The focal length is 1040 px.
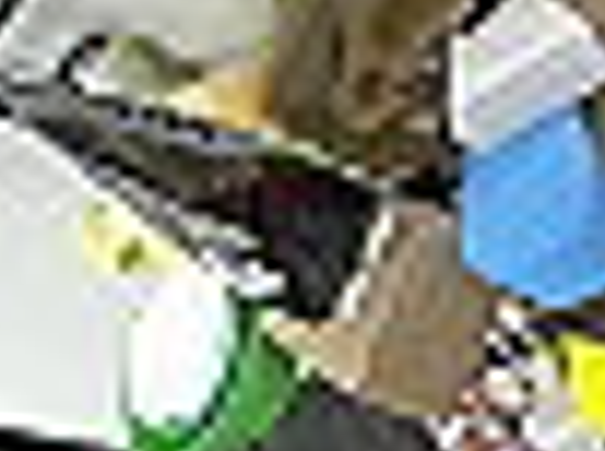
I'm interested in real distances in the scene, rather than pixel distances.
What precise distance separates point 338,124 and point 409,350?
0.176 meters

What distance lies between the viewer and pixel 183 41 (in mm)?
1018

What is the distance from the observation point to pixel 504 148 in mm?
661

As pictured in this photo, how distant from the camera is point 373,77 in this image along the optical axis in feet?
2.337

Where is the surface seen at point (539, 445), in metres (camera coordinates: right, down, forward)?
(0.250, 0.231, 1.065)

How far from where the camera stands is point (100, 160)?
24.27 inches

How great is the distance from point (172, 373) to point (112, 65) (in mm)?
270

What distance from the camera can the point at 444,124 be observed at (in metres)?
0.772

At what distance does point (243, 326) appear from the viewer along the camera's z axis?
0.870m

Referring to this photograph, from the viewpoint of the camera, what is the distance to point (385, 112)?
2.273 ft

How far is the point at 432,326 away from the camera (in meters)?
0.677

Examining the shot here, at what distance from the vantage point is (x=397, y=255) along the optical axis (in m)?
0.686

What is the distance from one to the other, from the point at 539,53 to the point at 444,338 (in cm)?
20.0

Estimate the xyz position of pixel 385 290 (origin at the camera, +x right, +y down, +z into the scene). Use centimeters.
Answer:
(5.7, 4.3, 68.7)

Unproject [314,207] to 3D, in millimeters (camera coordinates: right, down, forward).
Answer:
(10, -12, 696)
